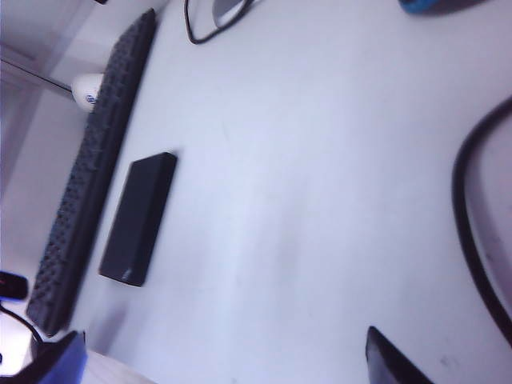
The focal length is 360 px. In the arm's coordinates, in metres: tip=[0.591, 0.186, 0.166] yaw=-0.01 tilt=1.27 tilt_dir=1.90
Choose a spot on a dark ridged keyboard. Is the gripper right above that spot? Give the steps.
Dark ridged keyboard: pixel (65, 260)
Going straight down, the gripper lands at: (386, 364)
Error right in the image ≈ -0.374 m
Error up in the image ≈ 0.137 m
Image right, in the arm's axes = (cos(yaw), sin(yaw)) = (cos(-0.01), sin(-0.01)) = (1.000, -0.010)
Image up, in the arm's axes = (-sin(yaw), cos(yaw)) = (0.010, 1.000)
Move = error right × image right + error up × image up = -0.374 × (1.000, -0.010) + 0.137 × (0.010, 1.000) = (-0.373, 0.141) m
Target = tip + move = (0.591, 0.186) + (-0.373, 0.141) = (0.218, 0.327) m
Distance to move = √((-0.373)² + 0.141²) = 0.399 m
Lined up (within 0.02 m)? 0.399 ≥ 0.02, so no
